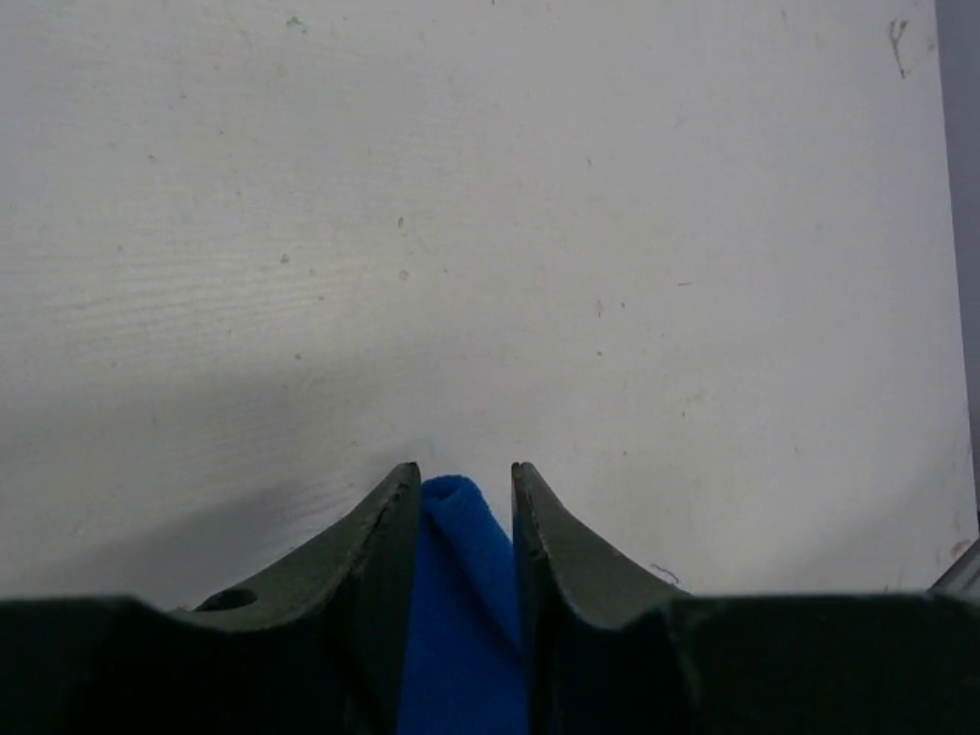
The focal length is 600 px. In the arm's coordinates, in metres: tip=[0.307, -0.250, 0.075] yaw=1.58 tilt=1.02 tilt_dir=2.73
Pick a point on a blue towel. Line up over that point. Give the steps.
Blue towel: at (464, 674)
Where the gripper would land: (365, 451)
Gap right in the picture ≈ 0.035 m
Gap up in the picture ≈ -0.080 m
Picture right, in the arm's axes = (cos(yaw), sin(yaw)) = (cos(1.58), sin(1.58)) = (-0.009, 1.000)
Picture up, in the arm's axes = (-sin(yaw), cos(yaw)) = (-1.000, -0.009)
Move = gap right × picture right + gap up × picture up = 0.035 × (-0.009, 1.000) + (-0.080) × (-1.000, -0.009) = (0.080, 0.036) m
Goal = tip + move = (0.307, -0.250) + (0.080, 0.036) = (0.387, -0.214) m
Distance to move = √(0.080² + 0.036²) = 0.088 m
Lined up already (within 0.02 m)? 0.088 ≥ 0.02, so no
